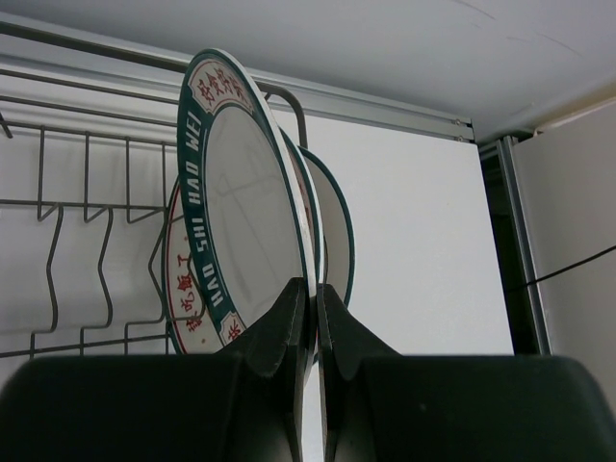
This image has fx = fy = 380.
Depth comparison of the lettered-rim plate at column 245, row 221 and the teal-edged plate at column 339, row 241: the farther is the teal-edged plate.
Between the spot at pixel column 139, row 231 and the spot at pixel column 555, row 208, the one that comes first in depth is the spot at pixel column 139, row 231.
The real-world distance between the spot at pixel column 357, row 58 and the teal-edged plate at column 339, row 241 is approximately 313 mm.
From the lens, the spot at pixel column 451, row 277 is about 532 mm away.
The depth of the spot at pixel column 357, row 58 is 460 mm.
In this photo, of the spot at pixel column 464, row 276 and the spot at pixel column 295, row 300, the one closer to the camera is the spot at pixel column 295, row 300.
